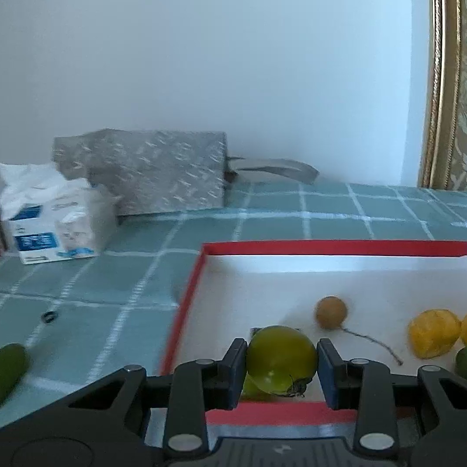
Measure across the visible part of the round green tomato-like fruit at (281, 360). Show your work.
True size ≈ 3.2 cm
Edges: (279, 396), (284, 326)
Size in pixels = √((284 − 279)² + (396 − 326)²) = 70 px
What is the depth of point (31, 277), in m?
0.332
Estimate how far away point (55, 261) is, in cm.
36.6
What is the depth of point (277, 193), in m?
0.563
